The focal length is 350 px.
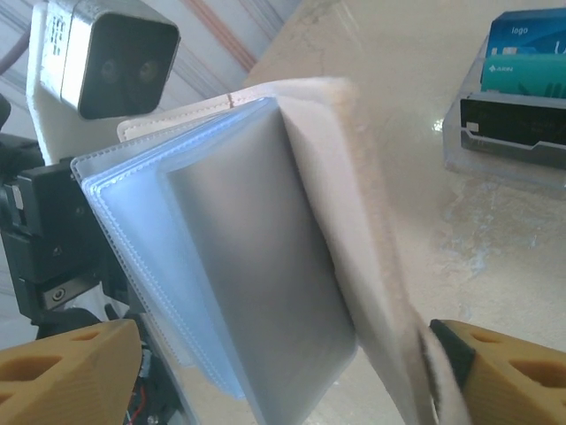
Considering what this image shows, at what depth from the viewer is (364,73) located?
483 millimetres

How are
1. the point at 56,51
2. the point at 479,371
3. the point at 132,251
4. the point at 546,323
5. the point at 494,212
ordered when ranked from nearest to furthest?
the point at 479,371, the point at 132,251, the point at 56,51, the point at 546,323, the point at 494,212

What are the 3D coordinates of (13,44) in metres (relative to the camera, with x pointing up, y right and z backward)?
(0.246, -0.398, -0.515)

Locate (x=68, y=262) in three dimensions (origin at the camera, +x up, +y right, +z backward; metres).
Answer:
(-0.022, -0.090, -0.146)

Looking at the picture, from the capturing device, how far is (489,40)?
0.309m

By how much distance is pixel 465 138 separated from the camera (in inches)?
12.80

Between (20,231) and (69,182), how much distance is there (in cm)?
2.9

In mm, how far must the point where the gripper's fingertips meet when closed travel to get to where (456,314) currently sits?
244

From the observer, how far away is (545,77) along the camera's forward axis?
0.273m

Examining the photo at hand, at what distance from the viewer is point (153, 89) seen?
0.156 metres

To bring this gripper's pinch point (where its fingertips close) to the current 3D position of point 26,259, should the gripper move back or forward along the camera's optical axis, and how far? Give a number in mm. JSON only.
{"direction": "forward", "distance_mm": 41}

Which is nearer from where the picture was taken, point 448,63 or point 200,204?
point 200,204

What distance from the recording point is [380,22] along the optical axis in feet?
1.690

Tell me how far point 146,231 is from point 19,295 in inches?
3.72

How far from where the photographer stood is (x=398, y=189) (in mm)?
370

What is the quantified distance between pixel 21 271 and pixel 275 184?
0.119 m

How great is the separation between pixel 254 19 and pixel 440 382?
777mm

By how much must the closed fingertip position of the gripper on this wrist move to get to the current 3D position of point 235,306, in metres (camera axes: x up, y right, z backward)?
(0.010, -0.012, 0.009)

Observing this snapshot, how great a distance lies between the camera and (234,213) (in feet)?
0.264

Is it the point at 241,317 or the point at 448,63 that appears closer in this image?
the point at 241,317

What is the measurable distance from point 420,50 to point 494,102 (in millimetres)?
192

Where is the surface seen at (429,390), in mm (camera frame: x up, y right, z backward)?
(-41, 34, -78)

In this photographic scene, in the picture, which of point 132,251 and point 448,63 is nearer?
point 132,251

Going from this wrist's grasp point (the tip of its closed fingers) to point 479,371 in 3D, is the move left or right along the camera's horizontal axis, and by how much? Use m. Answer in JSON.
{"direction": "right", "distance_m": 0.040}

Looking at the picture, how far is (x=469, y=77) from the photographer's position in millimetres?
315

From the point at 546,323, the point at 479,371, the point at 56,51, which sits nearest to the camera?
the point at 479,371

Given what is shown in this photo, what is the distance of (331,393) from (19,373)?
296 mm
